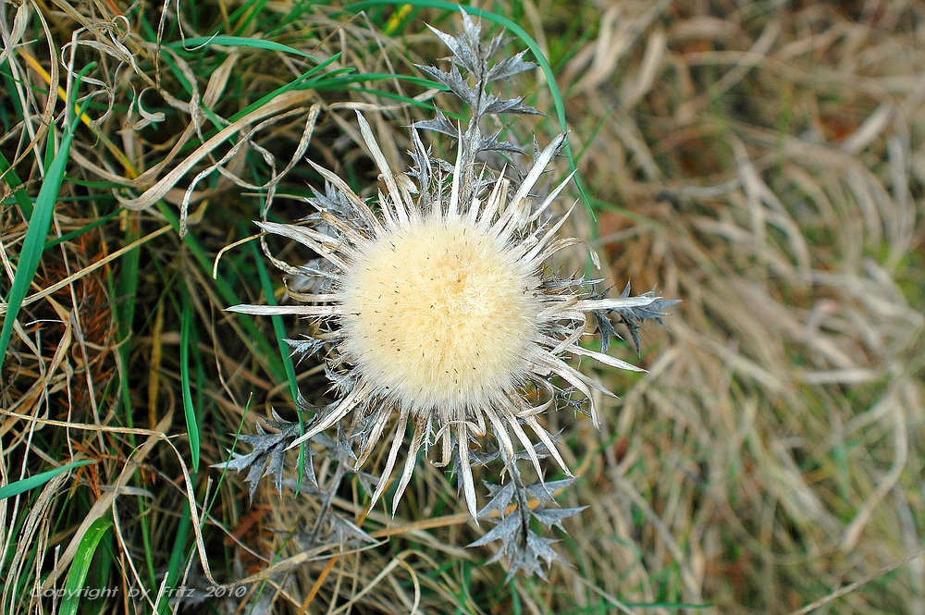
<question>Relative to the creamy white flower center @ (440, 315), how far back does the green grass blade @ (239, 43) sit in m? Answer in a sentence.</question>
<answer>It's 0.03 m farther away.</answer>
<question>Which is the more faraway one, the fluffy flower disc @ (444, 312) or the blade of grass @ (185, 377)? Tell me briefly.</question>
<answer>The blade of grass, by depth.</answer>
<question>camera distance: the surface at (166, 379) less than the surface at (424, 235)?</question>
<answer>Nope</answer>
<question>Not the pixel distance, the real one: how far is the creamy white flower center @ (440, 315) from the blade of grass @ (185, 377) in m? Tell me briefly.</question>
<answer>Close to 0.07 m.</answer>
